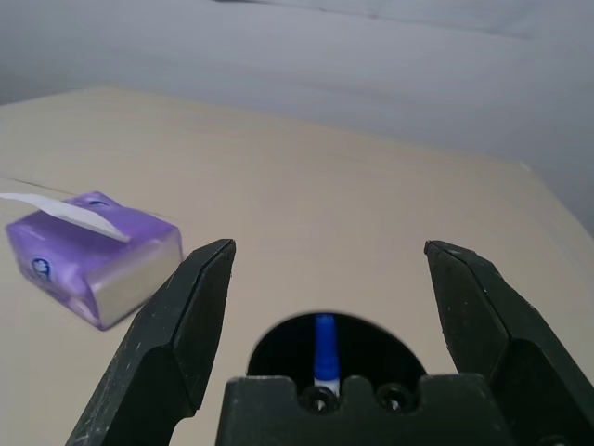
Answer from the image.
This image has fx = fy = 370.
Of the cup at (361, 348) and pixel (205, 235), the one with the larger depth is pixel (205, 235).
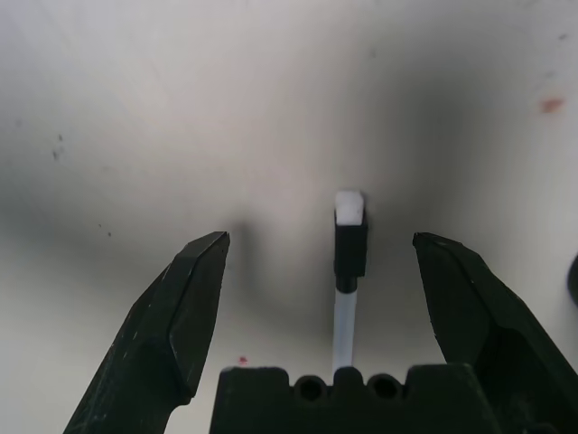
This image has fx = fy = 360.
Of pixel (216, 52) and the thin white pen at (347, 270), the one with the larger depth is the thin white pen at (347, 270).
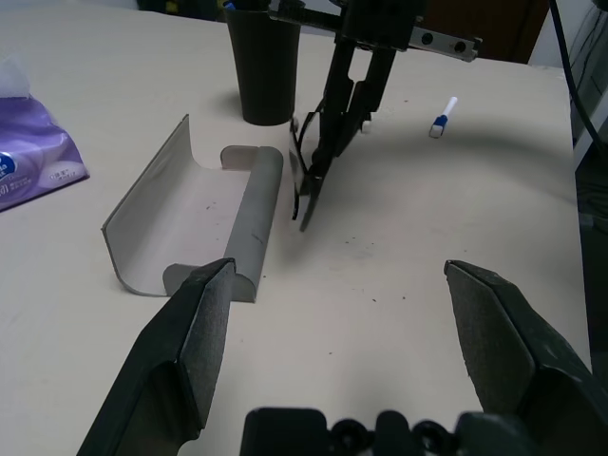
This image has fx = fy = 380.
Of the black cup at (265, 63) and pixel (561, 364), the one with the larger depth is the black cup at (265, 63).
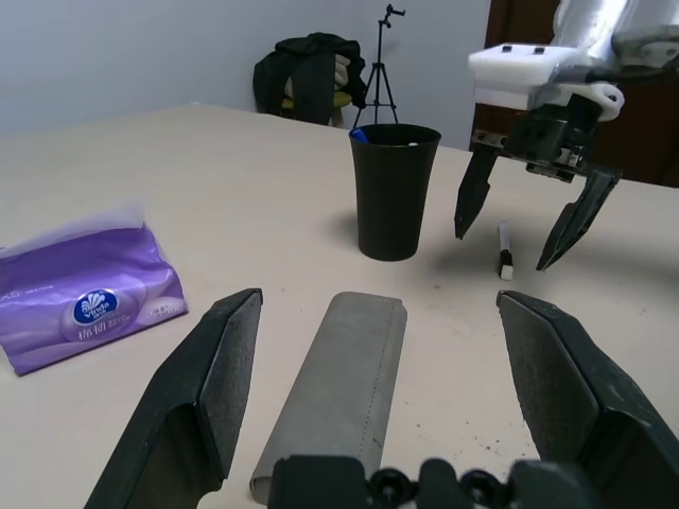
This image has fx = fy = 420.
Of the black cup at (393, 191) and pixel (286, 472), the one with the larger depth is the black cup at (393, 191).
